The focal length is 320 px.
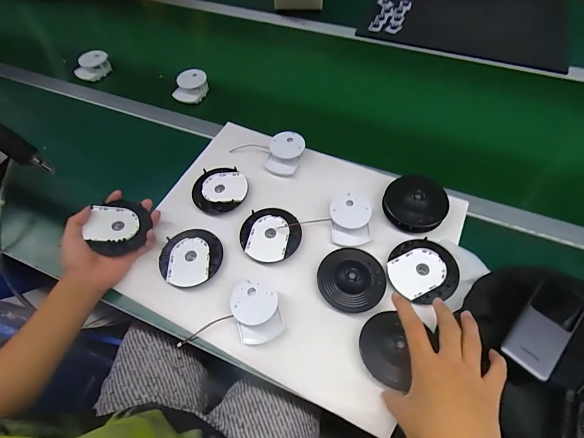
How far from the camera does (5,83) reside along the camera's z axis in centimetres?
77.8

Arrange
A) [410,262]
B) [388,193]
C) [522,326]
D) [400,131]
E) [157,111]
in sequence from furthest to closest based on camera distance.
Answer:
[400,131]
[157,111]
[388,193]
[410,262]
[522,326]

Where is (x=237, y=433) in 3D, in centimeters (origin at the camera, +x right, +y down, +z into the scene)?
(-9.0, 35.5, 52.4)

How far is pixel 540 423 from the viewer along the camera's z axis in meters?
0.36

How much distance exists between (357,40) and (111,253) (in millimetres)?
762

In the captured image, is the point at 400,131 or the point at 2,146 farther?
the point at 400,131

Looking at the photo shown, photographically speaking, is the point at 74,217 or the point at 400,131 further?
the point at 400,131

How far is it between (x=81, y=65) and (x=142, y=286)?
600 mm

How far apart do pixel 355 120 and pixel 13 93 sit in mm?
872

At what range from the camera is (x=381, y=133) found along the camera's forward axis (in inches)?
36.31

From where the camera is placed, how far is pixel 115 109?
2.319ft

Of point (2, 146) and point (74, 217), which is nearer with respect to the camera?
point (2, 146)

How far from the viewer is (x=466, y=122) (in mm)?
825

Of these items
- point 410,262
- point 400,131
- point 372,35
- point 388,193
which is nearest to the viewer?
point 410,262

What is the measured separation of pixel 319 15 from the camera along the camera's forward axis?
882 millimetres

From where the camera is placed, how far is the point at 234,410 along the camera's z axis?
1.839 ft

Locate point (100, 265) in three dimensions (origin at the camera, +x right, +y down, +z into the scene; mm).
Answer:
(-288, 69, 476)

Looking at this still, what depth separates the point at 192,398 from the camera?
0.61m

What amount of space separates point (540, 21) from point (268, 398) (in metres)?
1.11

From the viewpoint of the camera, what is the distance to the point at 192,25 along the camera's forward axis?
930 millimetres

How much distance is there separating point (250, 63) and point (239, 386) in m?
0.91

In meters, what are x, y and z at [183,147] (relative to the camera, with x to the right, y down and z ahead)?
(-0.230, -0.151, 0.671)

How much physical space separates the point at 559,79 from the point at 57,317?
107.2cm
